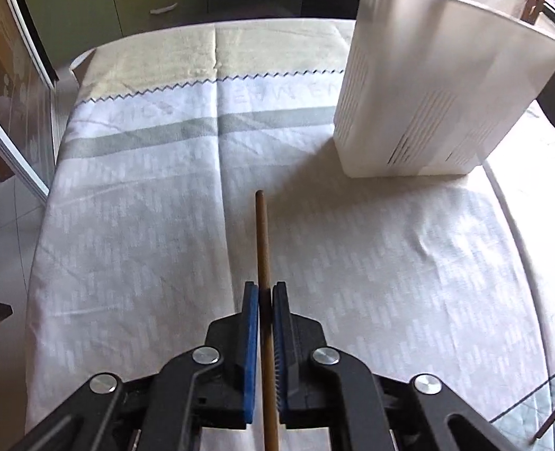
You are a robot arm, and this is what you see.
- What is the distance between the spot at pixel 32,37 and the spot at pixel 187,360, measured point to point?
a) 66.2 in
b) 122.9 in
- a)
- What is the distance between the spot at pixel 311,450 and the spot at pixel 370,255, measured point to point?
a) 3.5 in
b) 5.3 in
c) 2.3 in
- b)
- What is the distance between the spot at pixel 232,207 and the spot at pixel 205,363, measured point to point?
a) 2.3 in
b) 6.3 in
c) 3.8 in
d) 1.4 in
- b)
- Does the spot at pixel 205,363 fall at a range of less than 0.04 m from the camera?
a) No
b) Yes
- a)
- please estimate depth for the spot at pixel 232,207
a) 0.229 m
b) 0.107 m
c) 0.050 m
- a)
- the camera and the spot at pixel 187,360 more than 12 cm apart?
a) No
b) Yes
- a)
